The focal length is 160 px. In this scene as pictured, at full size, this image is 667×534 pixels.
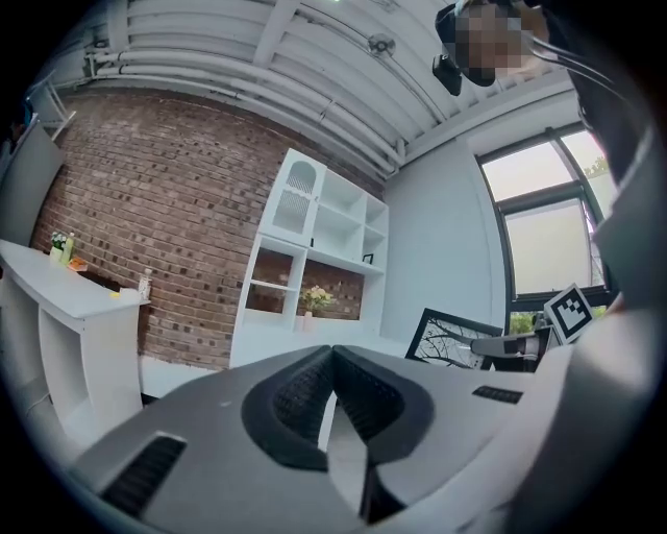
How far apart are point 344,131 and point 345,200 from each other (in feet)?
2.323

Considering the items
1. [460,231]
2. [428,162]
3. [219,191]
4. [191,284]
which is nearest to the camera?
[191,284]

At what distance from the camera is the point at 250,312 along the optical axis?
921mm

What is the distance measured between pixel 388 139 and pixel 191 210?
2.135 metres

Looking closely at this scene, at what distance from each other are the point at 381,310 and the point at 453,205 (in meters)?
1.111

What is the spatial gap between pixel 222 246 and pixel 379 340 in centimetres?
123.2

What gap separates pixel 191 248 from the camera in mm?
792

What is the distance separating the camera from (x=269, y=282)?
1.048 m

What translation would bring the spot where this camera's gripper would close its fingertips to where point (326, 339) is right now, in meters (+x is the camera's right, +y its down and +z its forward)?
(-0.039, 0.365, 0.716)

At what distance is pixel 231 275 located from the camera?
0.921 m

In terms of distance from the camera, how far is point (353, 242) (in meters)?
1.192

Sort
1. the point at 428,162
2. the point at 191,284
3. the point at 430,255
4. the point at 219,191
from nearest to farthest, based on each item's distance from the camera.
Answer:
the point at 191,284 < the point at 219,191 < the point at 430,255 < the point at 428,162

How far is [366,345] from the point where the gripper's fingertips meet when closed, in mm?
848

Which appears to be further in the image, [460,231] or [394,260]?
[394,260]

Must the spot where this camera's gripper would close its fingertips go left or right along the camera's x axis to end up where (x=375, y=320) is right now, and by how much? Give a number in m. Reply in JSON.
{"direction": "right", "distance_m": 0.336}

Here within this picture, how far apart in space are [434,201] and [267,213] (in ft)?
4.827

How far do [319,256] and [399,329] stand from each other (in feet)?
3.280

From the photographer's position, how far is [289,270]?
1.135 m

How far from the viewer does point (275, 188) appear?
817 mm

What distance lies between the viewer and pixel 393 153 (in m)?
1.369

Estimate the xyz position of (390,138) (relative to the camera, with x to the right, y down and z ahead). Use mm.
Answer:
(703, -1537, 1535)

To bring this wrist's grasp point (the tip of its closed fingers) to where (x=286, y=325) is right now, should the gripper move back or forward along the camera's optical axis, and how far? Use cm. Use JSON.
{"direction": "forward", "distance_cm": 74.5}

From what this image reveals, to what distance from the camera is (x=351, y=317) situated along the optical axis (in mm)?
1402

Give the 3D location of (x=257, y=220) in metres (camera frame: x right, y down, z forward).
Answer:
(-0.535, -0.318, 1.046)

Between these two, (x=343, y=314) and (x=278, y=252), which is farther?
(x=343, y=314)

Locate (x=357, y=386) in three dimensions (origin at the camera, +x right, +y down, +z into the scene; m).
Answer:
(0.015, 0.070, 0.076)
